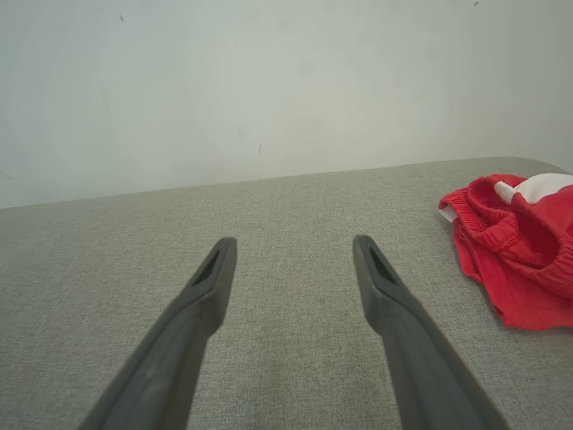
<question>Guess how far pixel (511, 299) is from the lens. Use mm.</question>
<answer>176 mm or so.</answer>
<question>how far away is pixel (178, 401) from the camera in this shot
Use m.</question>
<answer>Roughly 0.064 m.</answer>
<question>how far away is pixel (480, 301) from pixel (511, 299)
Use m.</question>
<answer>Best guess: 0.018 m.</answer>
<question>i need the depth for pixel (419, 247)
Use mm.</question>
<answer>Roughly 239 mm from the viewpoint.</answer>
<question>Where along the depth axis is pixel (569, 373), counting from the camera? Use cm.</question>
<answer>14.1 cm from the camera.</answer>
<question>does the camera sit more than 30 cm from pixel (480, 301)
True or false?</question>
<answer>False.</answer>
